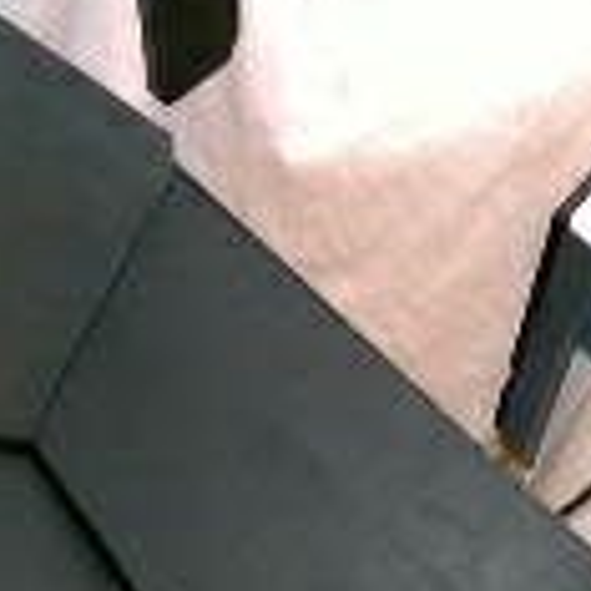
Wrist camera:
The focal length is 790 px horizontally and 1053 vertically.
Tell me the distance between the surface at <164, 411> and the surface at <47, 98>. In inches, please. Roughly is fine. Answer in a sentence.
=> Going straight from the surface at <164, 411> to the surface at <47, 98> covers 7 inches.
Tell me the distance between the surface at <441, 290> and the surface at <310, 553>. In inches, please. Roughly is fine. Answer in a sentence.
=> Going straight from the surface at <441, 290> to the surface at <310, 553> covers 9 inches.
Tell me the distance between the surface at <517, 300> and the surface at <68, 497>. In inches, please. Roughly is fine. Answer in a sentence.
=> Going straight from the surface at <517, 300> to the surface at <68, 497> covers 13 inches.
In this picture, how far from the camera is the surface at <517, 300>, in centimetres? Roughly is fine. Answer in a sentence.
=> The camera is separated from the surface at <517, 300> by 58 centimetres.
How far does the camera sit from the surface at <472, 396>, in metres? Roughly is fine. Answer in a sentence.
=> The estimated depth of the surface at <472, 396> from the camera is 0.58 metres.
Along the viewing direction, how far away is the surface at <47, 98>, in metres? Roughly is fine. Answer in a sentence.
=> The surface at <47, 98> has a depth from the camera of 0.53 metres.
